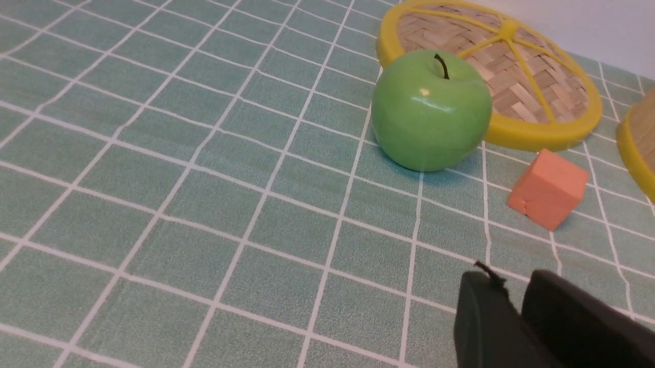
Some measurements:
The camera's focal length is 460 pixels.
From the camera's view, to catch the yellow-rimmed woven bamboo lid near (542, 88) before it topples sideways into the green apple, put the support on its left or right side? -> left
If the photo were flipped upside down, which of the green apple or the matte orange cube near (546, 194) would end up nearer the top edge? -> the matte orange cube
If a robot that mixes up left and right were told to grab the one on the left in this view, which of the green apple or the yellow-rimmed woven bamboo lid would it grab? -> the yellow-rimmed woven bamboo lid
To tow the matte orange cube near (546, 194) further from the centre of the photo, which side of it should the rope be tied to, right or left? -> right
